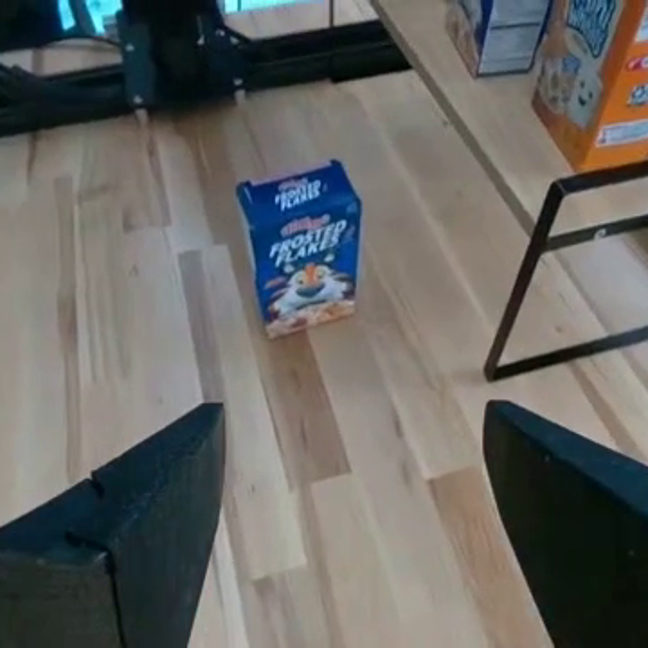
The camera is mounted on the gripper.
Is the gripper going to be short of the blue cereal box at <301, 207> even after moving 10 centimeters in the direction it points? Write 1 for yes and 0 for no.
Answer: 1
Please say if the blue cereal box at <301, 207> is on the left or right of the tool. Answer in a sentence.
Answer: With respect to the fingers, the blue cereal box at <301, 207> is located on the left.
